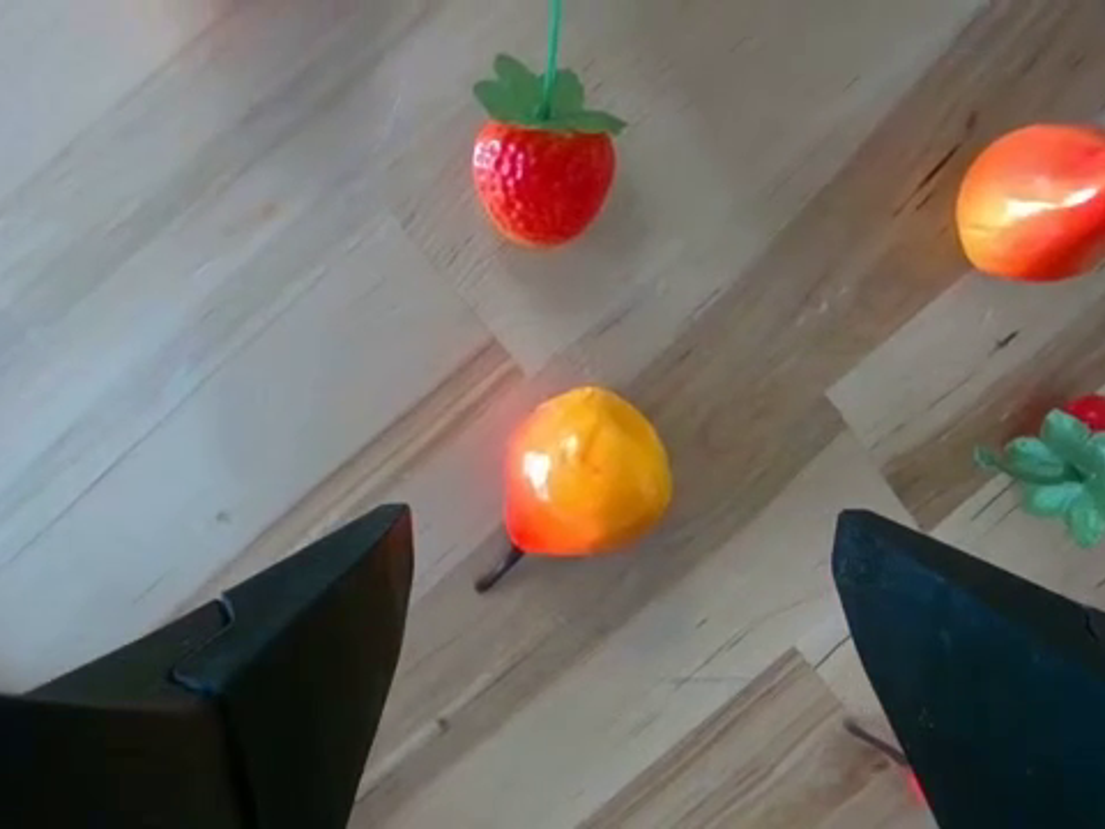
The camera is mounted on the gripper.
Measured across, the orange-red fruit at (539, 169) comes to 1.0 inches.
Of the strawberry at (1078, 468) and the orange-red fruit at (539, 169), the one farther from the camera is the strawberry.
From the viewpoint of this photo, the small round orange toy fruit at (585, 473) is 5.2 inches away.
